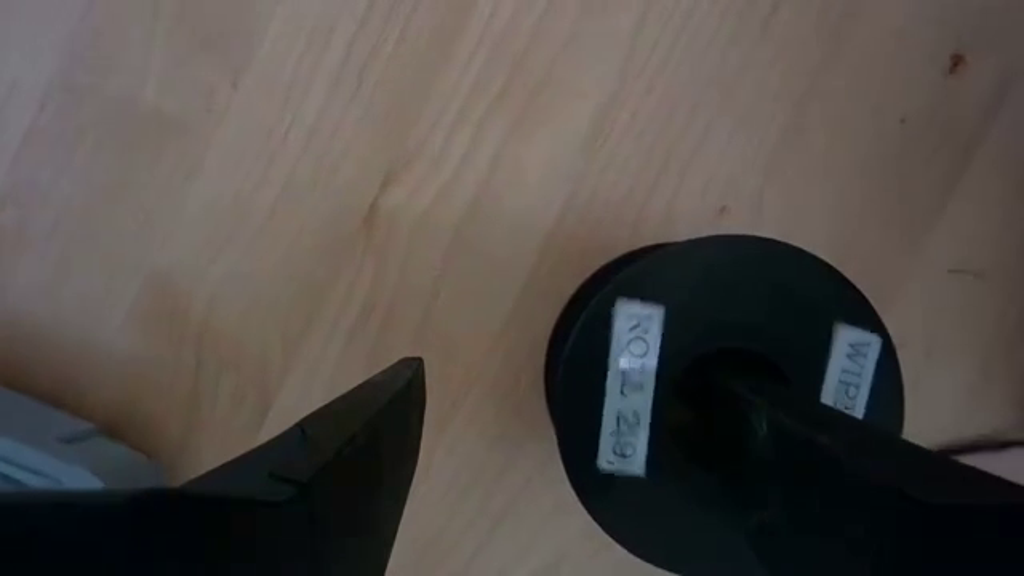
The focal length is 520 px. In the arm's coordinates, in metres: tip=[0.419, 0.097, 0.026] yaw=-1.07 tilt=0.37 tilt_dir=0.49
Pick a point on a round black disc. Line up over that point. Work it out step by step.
Round black disc: at (722, 399)
Spot straight below the gripper: (563, 383)
Error right in the image ≈ 0.027 m
Error up in the image ≈ 0.000 m
Image right, in the arm's axes = (cos(yaw), sin(yaw)) = (cos(-1.07), sin(-1.07)) = (0.480, -0.877)
Image up, in the arm's axes = (-sin(yaw), cos(yaw)) = (0.877, 0.480)
Move = error right × image right + error up × image up = 0.027 × (0.480, -0.877) + 0.000 × (0.877, 0.480) = (0.013, -0.024) m
Goal = tip + move = (0.419, 0.097) + (0.013, -0.024) = (0.432, 0.073) m
Distance to move = √(0.013² + (-0.024)²) = 0.027 m
Lined up before moving (within 0.02 m)? 0.027 ≥ 0.02, so no
